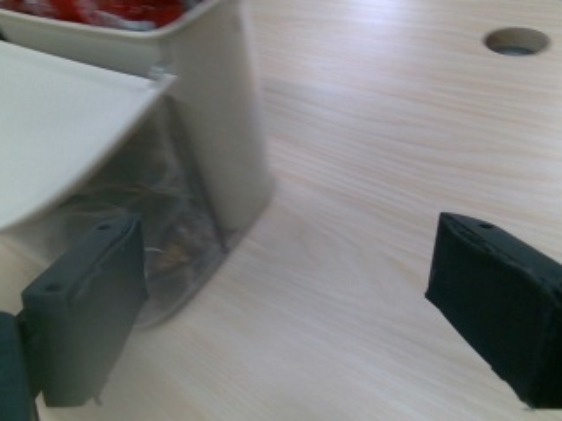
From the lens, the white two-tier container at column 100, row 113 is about 13.8 cm away.
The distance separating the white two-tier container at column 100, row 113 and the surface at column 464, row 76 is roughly 29.4 cm.
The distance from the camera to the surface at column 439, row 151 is 27.0 cm.
